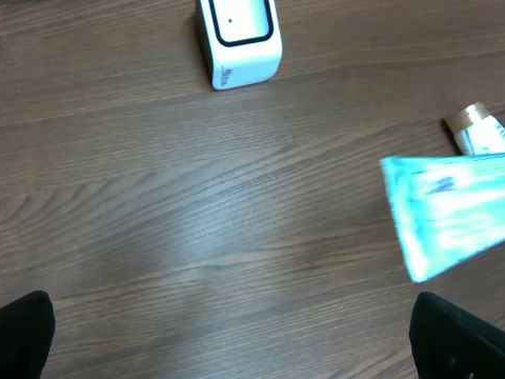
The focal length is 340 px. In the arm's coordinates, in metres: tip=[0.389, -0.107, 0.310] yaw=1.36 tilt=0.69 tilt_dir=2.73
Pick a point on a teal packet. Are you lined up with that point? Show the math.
Teal packet: at (471, 201)
Spot straight below the gripper: (181, 278)
Gap right in the picture ≈ 0.193 m
Gap up in the picture ≈ 0.059 m
Picture right, in the arm's axes = (cos(yaw), sin(yaw)) = (cos(1.36), sin(1.36)) = (0.209, 0.978)
Picture up, in the arm's axes = (-sin(yaw), cos(yaw)) = (-0.978, 0.209)
Move = gap right × picture right + gap up × picture up = 0.193 × (0.209, 0.978) + 0.059 × (-0.978, 0.209) = (-0.017, 0.201) m
Goal = tip + move = (0.389, -0.107) + (-0.017, 0.201) = (0.372, 0.094) m
Length of the move = √((-0.017)² + 0.201²) = 0.202 m
Lined up (within 0.02 m)? 0.202 ≥ 0.02, so no
